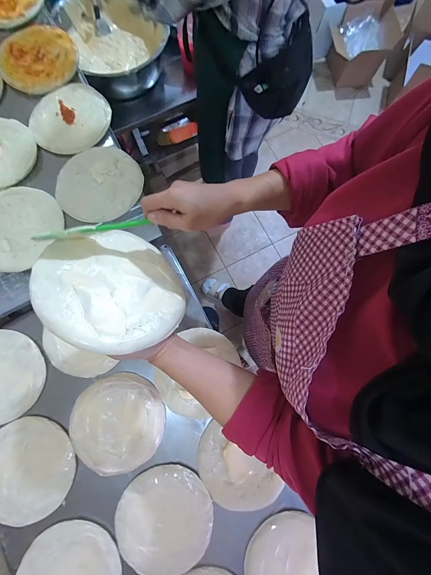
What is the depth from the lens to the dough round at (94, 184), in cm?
60.3
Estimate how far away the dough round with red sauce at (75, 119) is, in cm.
64.5
